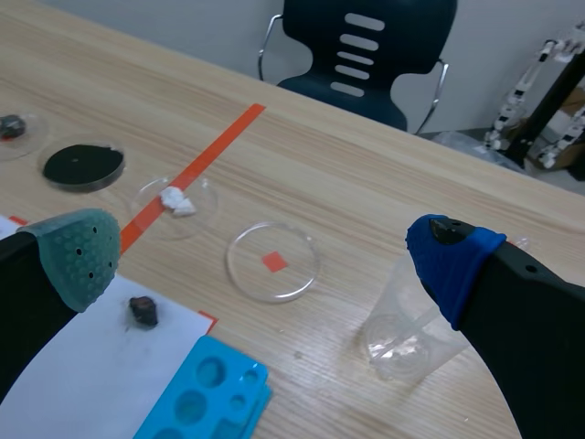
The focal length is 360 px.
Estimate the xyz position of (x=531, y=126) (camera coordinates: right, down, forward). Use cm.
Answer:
(103.7, -40.4, 157.0)

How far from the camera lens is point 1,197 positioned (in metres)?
0.363

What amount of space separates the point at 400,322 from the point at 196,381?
137 mm

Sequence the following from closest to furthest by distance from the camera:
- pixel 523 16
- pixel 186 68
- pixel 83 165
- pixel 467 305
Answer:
pixel 467 305 → pixel 83 165 → pixel 186 68 → pixel 523 16

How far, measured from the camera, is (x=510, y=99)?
1.528 m

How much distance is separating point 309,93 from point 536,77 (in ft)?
3.382

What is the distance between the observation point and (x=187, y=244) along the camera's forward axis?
1.176 ft

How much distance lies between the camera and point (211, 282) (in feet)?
1.102

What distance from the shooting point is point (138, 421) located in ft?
0.838

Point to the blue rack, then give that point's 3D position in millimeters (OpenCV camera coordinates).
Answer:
[207,398], at (-53, 105, 207)

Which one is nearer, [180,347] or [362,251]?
[180,347]

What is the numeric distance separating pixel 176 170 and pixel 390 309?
0.294 metres

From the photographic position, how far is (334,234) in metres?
0.393

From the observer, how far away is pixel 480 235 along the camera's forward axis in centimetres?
8.9

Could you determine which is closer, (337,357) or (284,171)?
(337,357)

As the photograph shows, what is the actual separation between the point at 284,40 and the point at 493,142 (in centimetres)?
111.4

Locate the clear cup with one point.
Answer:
(410, 315)

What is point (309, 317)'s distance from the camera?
1.071 ft

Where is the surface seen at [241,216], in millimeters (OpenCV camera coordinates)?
(-62, -1, 392)
